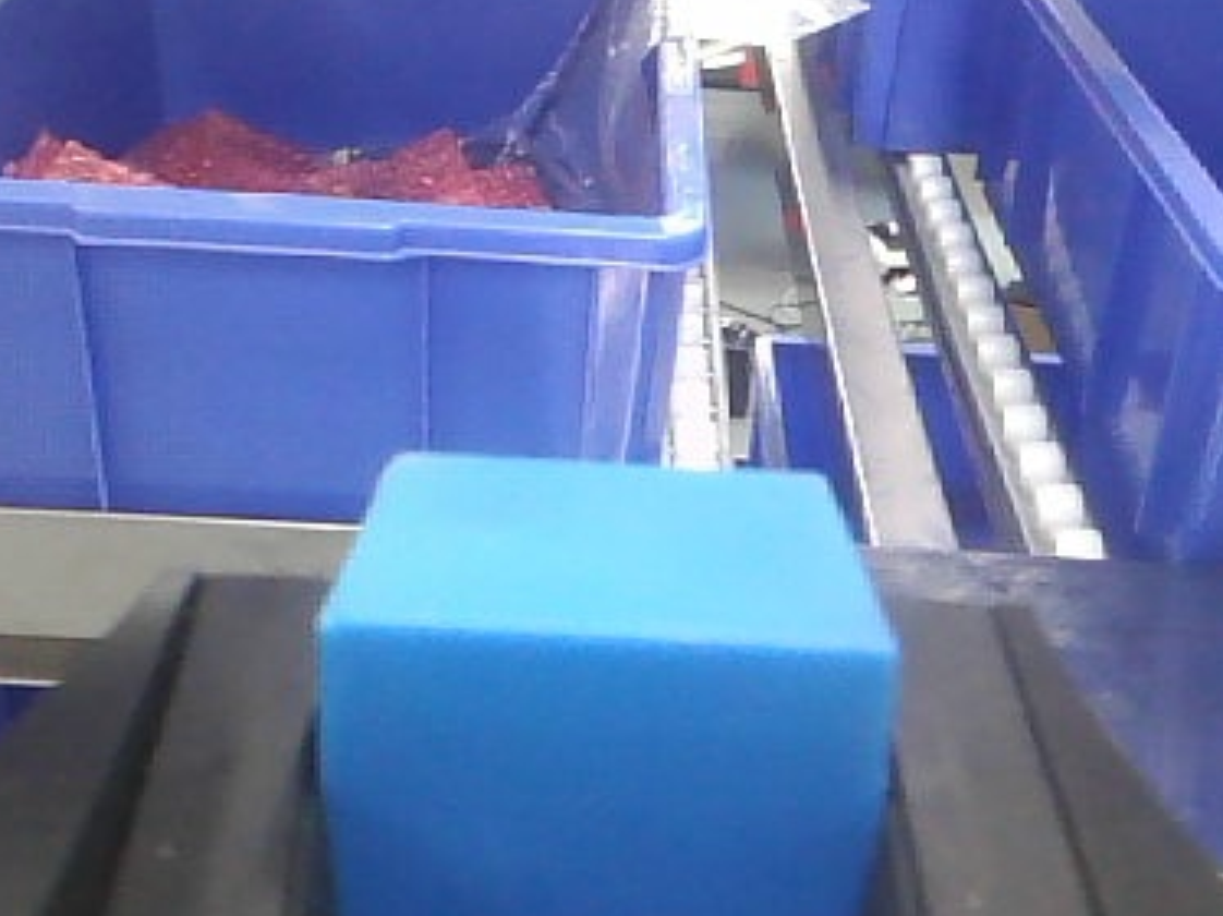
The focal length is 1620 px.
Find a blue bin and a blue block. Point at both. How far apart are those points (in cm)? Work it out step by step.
Blue bin: pixel (119, 348), depth: about 64.5 cm
Blue block: pixel (606, 682), depth: about 9.1 cm
Offset across the image: about 17.8 cm
Depth offset = 64.5 - 9.1 = 55.4 cm
Straight-line distance = sqrt(offset across the image^2 + depth offset^2) = sqrt(17.8^2 + 55.4^2) = 58.2 cm
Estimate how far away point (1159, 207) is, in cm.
71.7
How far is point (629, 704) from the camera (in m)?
0.092
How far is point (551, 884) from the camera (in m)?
0.099
